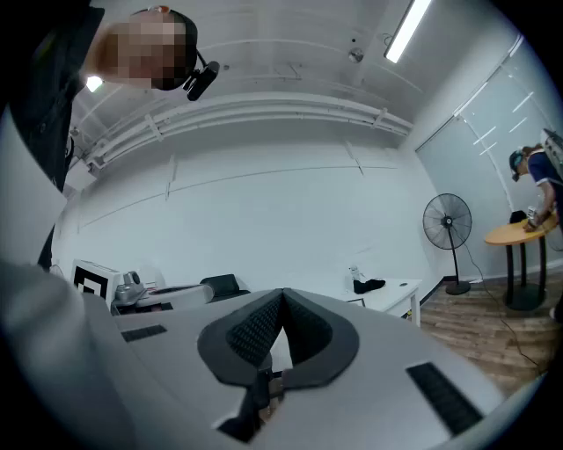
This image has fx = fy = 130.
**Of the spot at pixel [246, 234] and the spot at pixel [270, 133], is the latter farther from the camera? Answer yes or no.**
yes

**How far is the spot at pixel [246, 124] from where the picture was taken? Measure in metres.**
1.71 m

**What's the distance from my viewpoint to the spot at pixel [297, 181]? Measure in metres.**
1.48 m

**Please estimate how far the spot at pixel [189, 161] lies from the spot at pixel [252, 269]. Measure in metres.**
1.57 m

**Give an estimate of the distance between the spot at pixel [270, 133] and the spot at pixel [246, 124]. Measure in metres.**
0.43 m

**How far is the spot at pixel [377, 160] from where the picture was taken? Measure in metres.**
1.78 m

